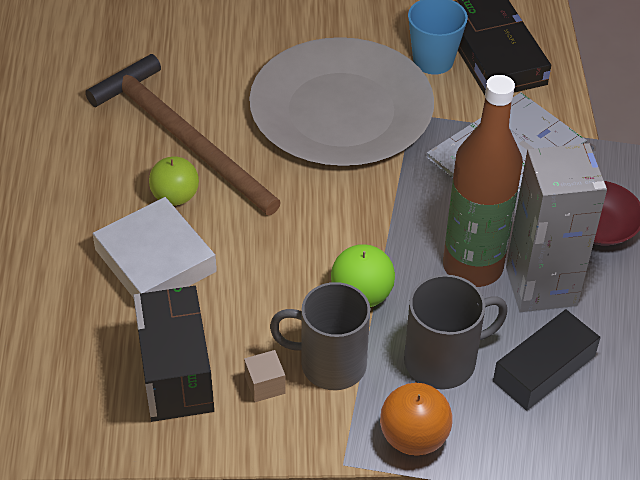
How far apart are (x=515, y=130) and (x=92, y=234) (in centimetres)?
57.8

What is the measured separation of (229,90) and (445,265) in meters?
0.425

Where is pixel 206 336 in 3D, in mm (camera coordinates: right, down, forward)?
(-134, 114, 1599)

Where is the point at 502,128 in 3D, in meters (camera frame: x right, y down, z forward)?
(0.200, -0.122, 1.477)

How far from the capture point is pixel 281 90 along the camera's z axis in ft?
6.107

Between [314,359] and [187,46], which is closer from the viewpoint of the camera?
[314,359]

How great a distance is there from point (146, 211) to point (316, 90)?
0.331 meters

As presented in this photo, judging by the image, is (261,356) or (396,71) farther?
(396,71)

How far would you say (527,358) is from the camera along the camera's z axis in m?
1.534

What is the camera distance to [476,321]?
1541mm

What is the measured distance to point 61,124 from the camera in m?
1.827

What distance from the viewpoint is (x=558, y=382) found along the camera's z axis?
61.02 inches

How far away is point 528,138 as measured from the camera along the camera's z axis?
1.804 metres

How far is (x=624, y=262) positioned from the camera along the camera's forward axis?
1679 millimetres

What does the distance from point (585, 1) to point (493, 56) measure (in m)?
1.653

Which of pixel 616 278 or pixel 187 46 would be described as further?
pixel 187 46

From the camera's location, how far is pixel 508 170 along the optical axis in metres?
1.508
